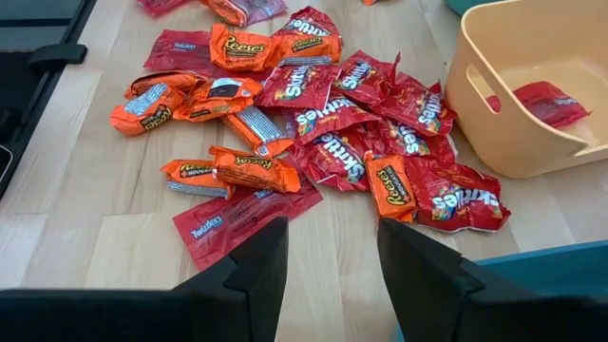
how much do we shift the wrist sideways to center the fingers on the orange candy packet at (243, 169)
(in millimetres)
Answer: 59 mm to the left.
how much do we shift the wrist sideways to center the fingers on the orange bin at (530, 41)
(in millimetres)
Answer: 210 mm to the right.
how much do we shift the wrist sideways to center the fingers on the reddish packet at (216, 226)
(in millimetres)
Answer: 80 mm to the left.
Along the line the hand is pointing, how far ahead of the fingertips does the reddish packet at (216, 226) lie, in millimetres?
Answer: 112 mm.
From the end effector's own viewpoint, up or down to point at the reddish packet at (216, 226)?
Answer: Down.
